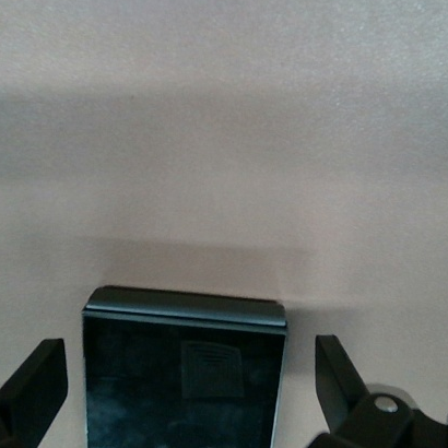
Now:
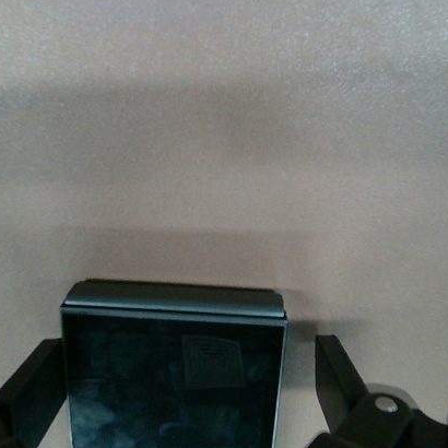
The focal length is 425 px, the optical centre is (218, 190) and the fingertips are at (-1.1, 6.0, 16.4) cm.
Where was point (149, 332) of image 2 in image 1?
[162, 336]
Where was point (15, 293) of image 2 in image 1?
[40, 296]
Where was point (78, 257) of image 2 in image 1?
[98, 265]
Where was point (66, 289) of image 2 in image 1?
[87, 294]
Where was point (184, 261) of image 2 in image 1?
[195, 272]
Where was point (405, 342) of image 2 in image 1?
[400, 346]
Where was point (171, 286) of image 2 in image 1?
[182, 295]
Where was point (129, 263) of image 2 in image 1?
[145, 272]
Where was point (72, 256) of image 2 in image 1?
[93, 264]
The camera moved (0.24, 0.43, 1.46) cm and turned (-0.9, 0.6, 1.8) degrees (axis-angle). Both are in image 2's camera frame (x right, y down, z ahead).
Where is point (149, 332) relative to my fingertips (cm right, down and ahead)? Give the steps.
In image 1: (162, 336)
Lens distortion: small
With the camera's turn undone = (162, 336) rotated by (0.9, -0.6, -1.8) degrees = (162, 331)
Parallax in x = 162 - 149 = 13 px
Pixels from centre = 162 - 218 = -56 px
Depth = (focal length · move right - pixels from centre · move ahead) / parallax = (425 · 0.24 - (-56) · 1.46) / 13 = (102 - (-81.76)) / 13 = 183.76 / 13 = 14.1 cm
Right of the camera = (x - centre x) · depth / focal length = (149 - 218) · 14.1 / 425 = -2.3 cm
Down from the camera = (y - centre y) · depth / focal length = (332 - 190) · 14.1 / 425 = 4.7 cm
From the fingertips = (right, down, depth) - fingertips = (-2.3, 4.7, 14.1) - (-1.1, 6.0, 16.4) = (-1.2, -1.3, -2.3) cm
Between the fingers? maybe
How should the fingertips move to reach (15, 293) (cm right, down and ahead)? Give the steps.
In image 1: (40, 296)
Lens distortion: small
With the camera's turn undone = (40, 296) rotated by (0.9, -0.6, -1.8) degrees = (39, 295)
Parallax in x = 39 - 15 = 24 px
Pixels from centre = 39 - 218 = -179 px
Depth = (focal length · move right - pixels from centre · move ahead) / parallax = (425 · 0.24 - (-179) · 1.46) / 24 = (102 - (-261.34)) / 24 = 363.34 / 24 = 15.1 cm
Right of the camera = (x - centre x) · depth / focal length = (15 - 218) · 15.1 / 425 = -7.2 cm
Down from the camera = (y - centre y) · depth / focal length = (293 - 190) · 15.1 / 425 = 3.7 cm
From the fingertips = (right, down, depth) - fingertips = (-7.2, 3.7, 15.1) - (-1.1, 6.0, 16.4) = (-6.1, -2.3, -1.3) cm
Between the fingers? no
